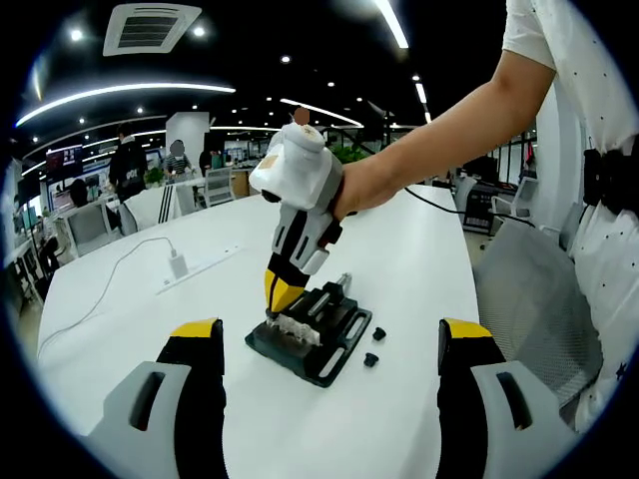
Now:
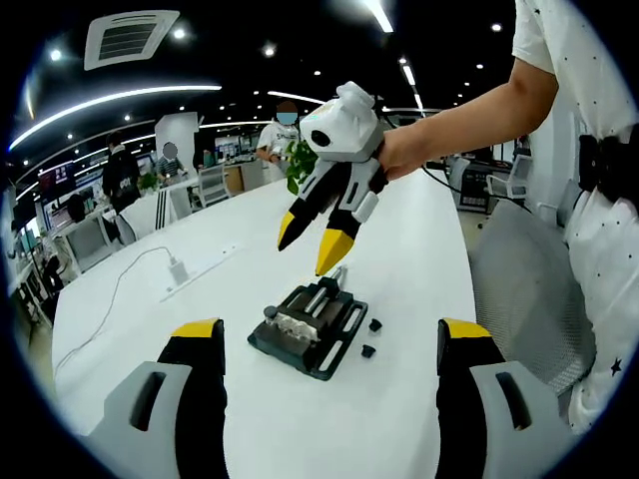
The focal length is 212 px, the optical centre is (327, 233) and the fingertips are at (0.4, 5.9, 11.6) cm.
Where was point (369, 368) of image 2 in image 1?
[371, 376]
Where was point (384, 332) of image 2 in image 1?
[388, 341]
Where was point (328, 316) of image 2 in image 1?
[332, 322]
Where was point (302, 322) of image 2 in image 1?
[304, 325]
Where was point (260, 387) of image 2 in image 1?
[255, 389]
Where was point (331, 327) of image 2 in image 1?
[334, 333]
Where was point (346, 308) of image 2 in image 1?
[350, 315]
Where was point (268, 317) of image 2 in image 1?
[269, 318]
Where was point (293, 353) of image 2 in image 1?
[293, 356]
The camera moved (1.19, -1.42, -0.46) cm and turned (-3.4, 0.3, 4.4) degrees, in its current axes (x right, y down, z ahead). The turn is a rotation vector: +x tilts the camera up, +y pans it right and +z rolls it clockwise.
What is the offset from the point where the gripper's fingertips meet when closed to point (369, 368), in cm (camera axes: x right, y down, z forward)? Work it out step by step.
Same point in image 1: (371, 376)
Lens distortion: too large to triangulate
Depth by eye ≈ 22.6 cm
Right of the camera ≈ 5.4 cm
Down from the camera ≈ 17.1 cm
From the fingertips = (right, down, depth) − fingertips = (5.4, 17.1, 22.6) − (0.4, 5.9, 11.6) = (5.0, 11.2, 11.0) cm
Would the fingertips close on that exact spot? no
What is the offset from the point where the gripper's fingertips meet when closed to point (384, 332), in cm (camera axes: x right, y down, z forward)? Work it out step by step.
Same point in image 1: (388, 341)
Lens distortion: too large to triangulate
Depth by eye ≈ 27.8 cm
Right of the camera ≈ 8.4 cm
Down from the camera ≈ 14.5 cm
From the fingertips = (right, down, depth) − fingertips = (8.4, 14.5, 27.8) − (0.4, 5.9, 11.6) = (8.0, 8.6, 16.2) cm
Would the fingertips close on that exact spot? no
